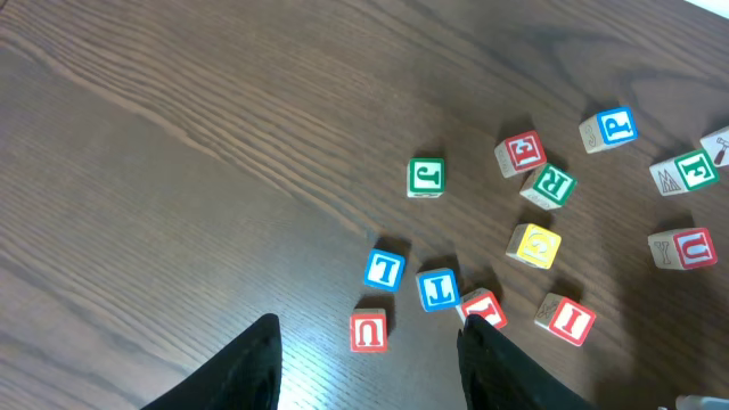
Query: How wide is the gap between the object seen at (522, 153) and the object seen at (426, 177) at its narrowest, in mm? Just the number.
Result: 53
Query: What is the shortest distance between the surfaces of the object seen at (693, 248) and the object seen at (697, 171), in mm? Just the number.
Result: 33
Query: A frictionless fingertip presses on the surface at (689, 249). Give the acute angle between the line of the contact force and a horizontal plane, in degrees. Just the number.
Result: 88
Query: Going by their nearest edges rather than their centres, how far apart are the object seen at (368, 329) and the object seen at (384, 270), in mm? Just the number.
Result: 18
